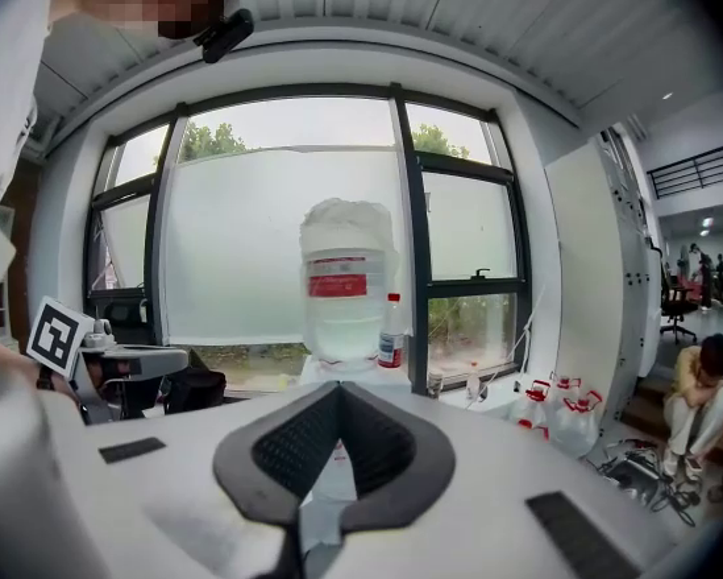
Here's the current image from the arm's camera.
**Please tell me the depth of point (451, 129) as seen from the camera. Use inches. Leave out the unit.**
49.7

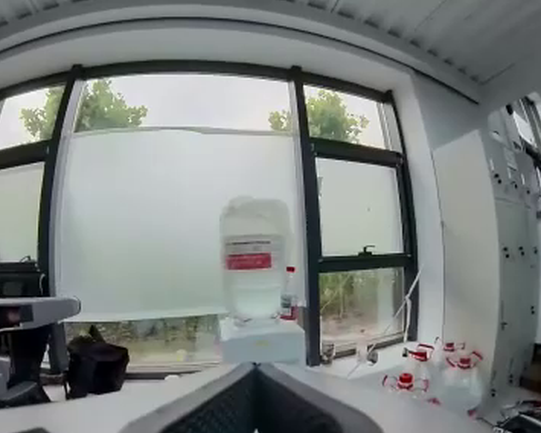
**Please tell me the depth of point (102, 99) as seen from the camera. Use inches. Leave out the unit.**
53.9

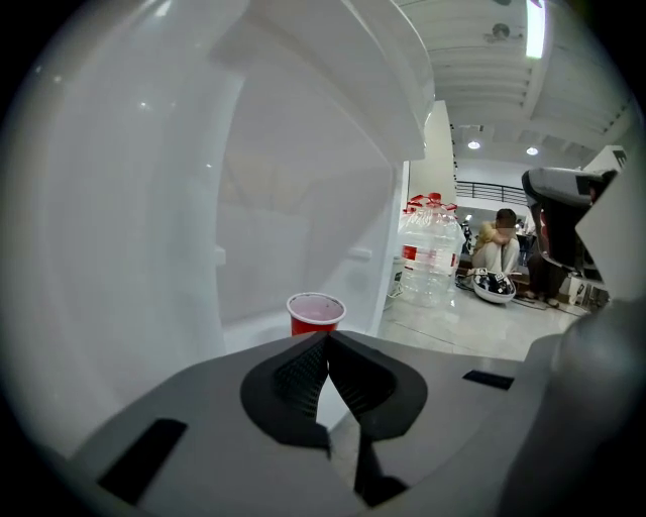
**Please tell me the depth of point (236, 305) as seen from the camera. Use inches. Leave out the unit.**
9.4

